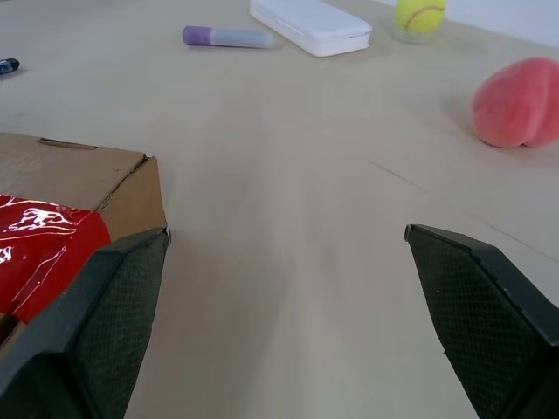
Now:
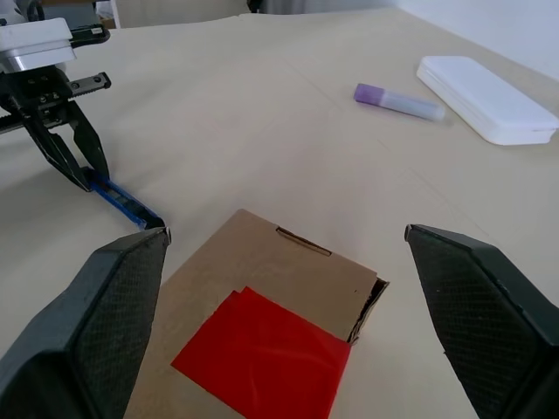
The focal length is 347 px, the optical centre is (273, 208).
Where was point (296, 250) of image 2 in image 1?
[57, 152]
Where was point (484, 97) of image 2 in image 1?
[305, 18]
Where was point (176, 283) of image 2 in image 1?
out of view
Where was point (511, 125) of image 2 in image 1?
[329, 35]
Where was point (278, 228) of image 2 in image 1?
[40, 139]
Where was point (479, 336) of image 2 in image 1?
on the gripper
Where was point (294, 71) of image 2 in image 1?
[123, 30]
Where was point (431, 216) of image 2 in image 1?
[253, 122]
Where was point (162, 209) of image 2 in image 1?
out of view
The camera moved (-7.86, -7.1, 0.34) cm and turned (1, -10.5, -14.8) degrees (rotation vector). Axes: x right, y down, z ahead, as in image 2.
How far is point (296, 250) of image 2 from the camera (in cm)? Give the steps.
Same point in image 1: (57, 152)
Lens distortion: small
With the camera's turn undone = (57, 152) rotated by (-1, 10.5, 14.8) degrees = (155, 122)
Parallax in x = 155 - 296 = -141 px
Pixels from centre = 155 - 273 = -118 px
Depth = (focal length · move right - pixels from centre · move ahead) / parallax = (347 · (-7.86) - (-118) · 0.34) / (-141) = (-2727.42 - (-40.12)) / (-141) = -2687.3 / (-141) = 19.1 cm
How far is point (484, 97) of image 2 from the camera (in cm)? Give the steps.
Same point in image 1: (305, 18)
Lens distortion: small
With the camera's turn undone = (305, 18) rotated by (-1, 10.5, 14.8) degrees = (419, 40)
Parallax in x = 419 - 484 = -65 px
Pixels from centre = 419 - 273 = 146 px
Depth = (focal length · move right - pixels from centre · move ahead) / parallax = (347 · (-7.86) - 146 · 0.34) / (-65) = (-2727.42 - 49.64) / (-65) = -2777.06 / (-65) = 42.7 cm
